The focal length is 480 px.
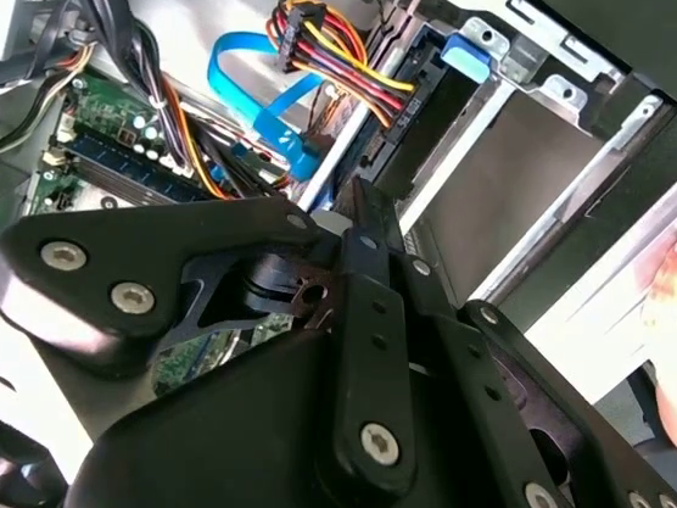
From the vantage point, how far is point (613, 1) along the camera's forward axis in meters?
0.14

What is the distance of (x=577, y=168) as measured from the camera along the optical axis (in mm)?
202

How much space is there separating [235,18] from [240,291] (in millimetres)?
243

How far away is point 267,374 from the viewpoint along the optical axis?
0.08 m

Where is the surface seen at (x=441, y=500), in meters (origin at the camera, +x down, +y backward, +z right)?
(0.036, -0.072, 0.015)

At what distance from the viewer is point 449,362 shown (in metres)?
0.09

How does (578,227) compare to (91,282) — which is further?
(578,227)

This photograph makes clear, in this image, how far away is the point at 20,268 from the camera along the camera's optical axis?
0.224ft

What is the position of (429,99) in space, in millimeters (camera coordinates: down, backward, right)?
(-56, -172, 32)

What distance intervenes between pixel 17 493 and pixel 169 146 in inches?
9.30

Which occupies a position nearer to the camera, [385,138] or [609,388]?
[385,138]

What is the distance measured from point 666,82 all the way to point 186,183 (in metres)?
0.27

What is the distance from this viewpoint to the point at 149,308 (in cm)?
7.4

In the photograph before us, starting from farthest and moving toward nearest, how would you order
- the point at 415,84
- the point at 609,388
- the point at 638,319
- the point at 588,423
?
the point at 609,388, the point at 638,319, the point at 415,84, the point at 588,423

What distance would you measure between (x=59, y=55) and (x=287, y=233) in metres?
0.23

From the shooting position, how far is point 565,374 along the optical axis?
454 millimetres

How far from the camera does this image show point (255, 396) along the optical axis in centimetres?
7.3

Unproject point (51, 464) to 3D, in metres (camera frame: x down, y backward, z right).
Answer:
(0.142, -0.321, -0.193)

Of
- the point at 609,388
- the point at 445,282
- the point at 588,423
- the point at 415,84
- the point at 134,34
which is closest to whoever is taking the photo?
the point at 588,423

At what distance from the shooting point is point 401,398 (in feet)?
0.25

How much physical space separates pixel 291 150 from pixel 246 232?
0.05 meters

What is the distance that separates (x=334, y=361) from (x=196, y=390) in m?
0.02
